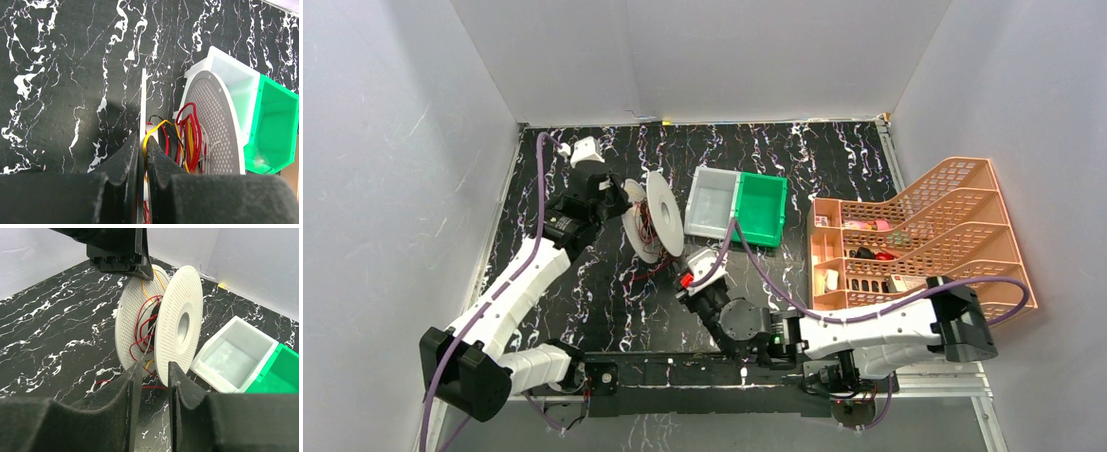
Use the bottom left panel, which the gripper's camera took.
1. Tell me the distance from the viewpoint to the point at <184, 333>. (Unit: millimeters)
347 mm
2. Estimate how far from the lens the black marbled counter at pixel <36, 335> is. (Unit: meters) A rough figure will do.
0.49 m
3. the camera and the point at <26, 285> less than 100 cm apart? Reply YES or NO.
YES
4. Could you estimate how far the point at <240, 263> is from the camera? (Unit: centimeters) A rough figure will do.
66 cm
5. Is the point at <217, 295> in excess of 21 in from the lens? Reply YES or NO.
YES
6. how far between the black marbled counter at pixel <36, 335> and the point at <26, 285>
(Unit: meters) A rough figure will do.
0.21 m
